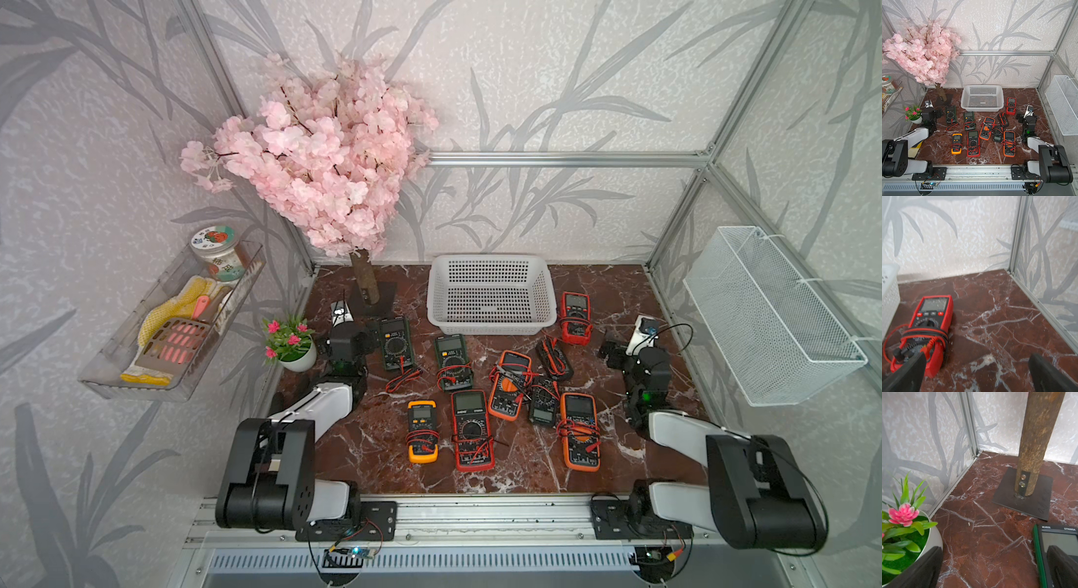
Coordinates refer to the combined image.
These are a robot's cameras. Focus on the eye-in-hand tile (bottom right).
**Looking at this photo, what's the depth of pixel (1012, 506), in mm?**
Around 268 mm.

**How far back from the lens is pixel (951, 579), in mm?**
It's roughly 202 mm from the lens.

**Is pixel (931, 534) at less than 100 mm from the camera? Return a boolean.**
false

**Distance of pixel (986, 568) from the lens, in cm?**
Roughly 20.1 cm.

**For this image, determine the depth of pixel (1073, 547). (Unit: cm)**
I'd say 17.1 cm.

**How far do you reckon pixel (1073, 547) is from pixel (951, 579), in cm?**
About 22.0 cm.

